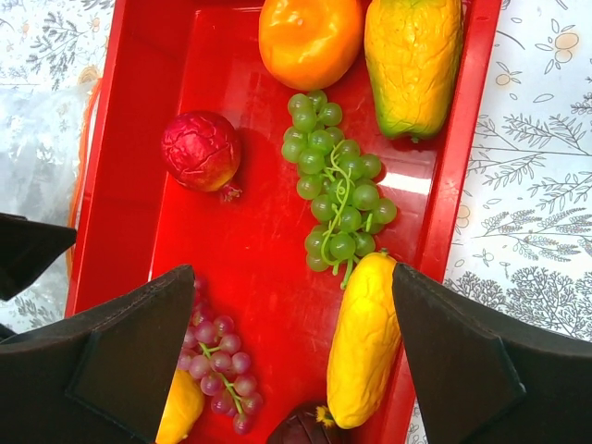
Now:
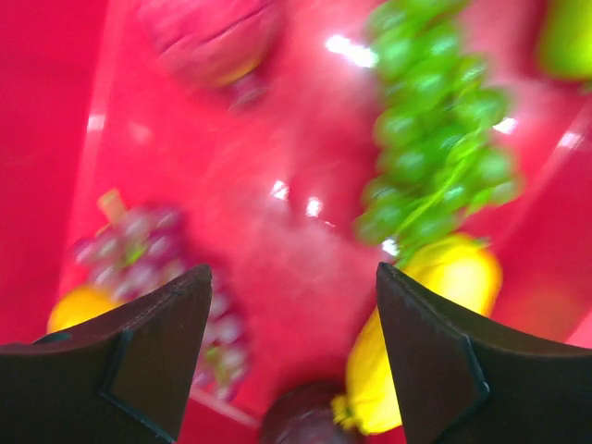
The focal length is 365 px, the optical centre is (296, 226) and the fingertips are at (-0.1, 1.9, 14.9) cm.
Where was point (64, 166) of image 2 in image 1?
[141, 265]
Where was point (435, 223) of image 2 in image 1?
[344, 242]
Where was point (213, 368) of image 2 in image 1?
[232, 400]
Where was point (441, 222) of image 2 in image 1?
[348, 241]
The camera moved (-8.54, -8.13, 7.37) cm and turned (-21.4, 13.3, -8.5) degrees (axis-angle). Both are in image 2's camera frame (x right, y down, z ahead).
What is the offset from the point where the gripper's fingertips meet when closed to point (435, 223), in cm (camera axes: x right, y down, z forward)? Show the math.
Match in image 1: (344, 242)
Lens distortion: small
Without the rotation = (344, 242) rotated by (21.4, -13.3, 8.5) degrees = (266, 102)
Shift in x = 266 - 435 = -169 px
Pixels from centre = 266 - 296 = -30 px
Depth = (focal length * move right - pixels from centre * move ahead) / shift = (365 * (-8.54) - (-30) * 7.37) / (-169) = (-3117.1 - (-221.1)) / (-169) = -2896 / (-169) = 17.1 cm
Right of the camera = (x - centre x) * depth / focal length = (435 - 296) * 17.1 / 365 = 6.5 cm
Down from the camera = (y - centre y) * depth / focal length = (223 - 226) * 17.1 / 365 = -0.1 cm
Offset = (right, down, depth) - fingertips = (6.5, -0.1, 17.1) - (-0.1, 1.9, 14.9) = (6.6, -2.0, 2.2) cm
Between the fingers? no
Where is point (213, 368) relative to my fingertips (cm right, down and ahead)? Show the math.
Match in image 1: (232, 400)
Lens distortion: small
Without the rotation = (232, 400) rotated by (21.4, -13.3, 8.5) degrees = (134, 242)
Shift in y = 242 - 368 = -126 px
Pixels from centre = 242 - 226 = 16 px
Depth = (focal length * move down - pixels from centre * move ahead) / shift = (365 * (-8.13) - 16 * 7.37) / (-126) = (-2967.45 - 117.92) / (-126) = -3085.37 / (-126) = 24.5 cm
Right of the camera = (x - centre x) * depth / focal length = (213 - 296) * 24.5 / 365 = -5.6 cm
Down from the camera = (y - centre y) * depth / focal length = (368 - 226) * 24.5 / 365 = 9.5 cm
Offset = (right, down, depth) - fingertips = (-5.6, 9.5, 24.5) - (-0.1, 1.9, 14.9) = (-5.5, 7.6, 9.6) cm
Between the fingers? no
